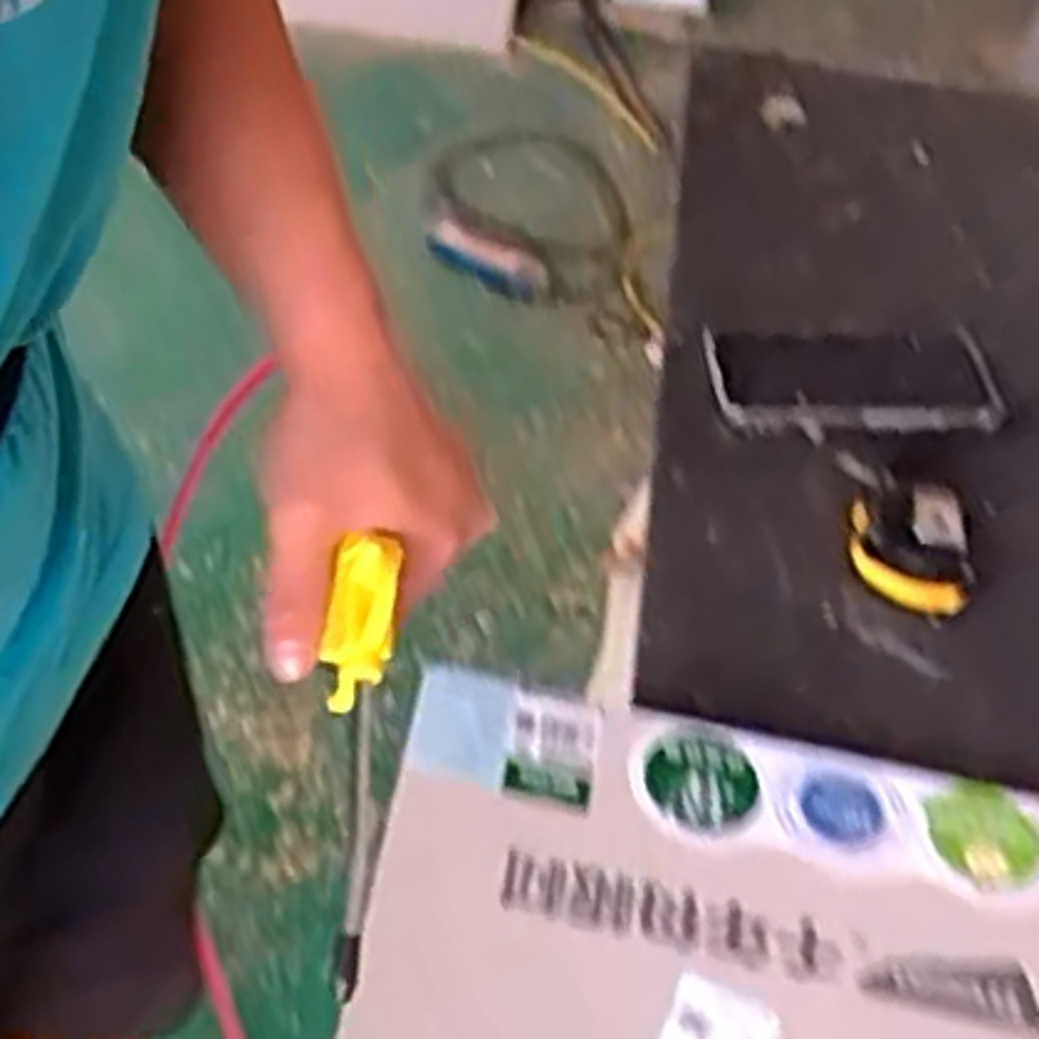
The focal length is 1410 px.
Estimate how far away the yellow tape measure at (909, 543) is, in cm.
70.8
